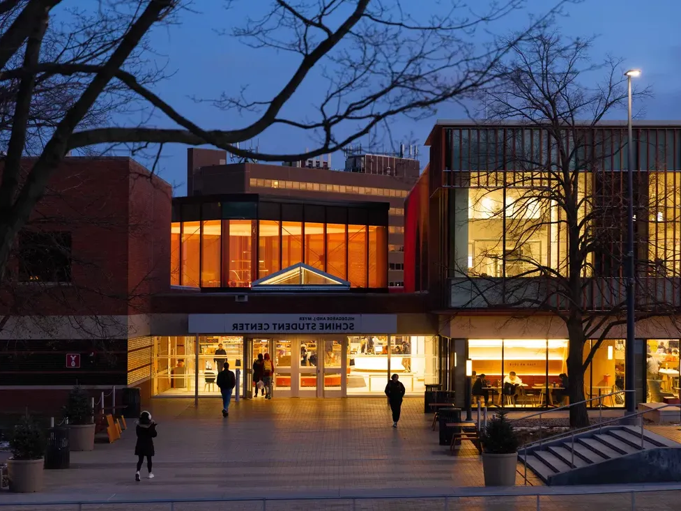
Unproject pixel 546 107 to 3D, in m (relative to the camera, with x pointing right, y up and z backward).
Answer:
(5.19, 3.74, -24.05)

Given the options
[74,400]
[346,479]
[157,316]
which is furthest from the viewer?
[157,316]

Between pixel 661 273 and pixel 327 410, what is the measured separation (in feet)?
43.4

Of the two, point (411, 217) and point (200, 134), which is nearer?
point (200, 134)

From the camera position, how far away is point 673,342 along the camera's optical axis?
3204cm

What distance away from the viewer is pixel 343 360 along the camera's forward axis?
3684cm

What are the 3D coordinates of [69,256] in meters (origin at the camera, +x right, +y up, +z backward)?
(-5.23, -0.03, -18.40)

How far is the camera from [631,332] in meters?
23.5

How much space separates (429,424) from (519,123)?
987cm

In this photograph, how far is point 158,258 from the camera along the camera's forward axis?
36.7 m

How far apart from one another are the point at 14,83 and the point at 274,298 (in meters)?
23.2

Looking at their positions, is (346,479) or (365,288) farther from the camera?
(365,288)

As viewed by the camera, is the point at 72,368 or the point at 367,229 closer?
the point at 72,368

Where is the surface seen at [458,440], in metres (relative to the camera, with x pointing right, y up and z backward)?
(2.85, -4.44, -22.94)

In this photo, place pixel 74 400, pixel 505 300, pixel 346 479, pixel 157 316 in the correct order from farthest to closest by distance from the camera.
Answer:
pixel 157 316 → pixel 505 300 → pixel 74 400 → pixel 346 479

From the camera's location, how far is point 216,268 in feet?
148

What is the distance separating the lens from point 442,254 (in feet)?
109

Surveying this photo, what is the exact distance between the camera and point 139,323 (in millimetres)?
34117

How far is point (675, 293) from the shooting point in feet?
102

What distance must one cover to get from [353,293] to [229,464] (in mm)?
15415

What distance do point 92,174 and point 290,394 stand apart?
11.7 metres

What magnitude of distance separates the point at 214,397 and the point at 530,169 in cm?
1553

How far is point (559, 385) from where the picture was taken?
31.9 meters
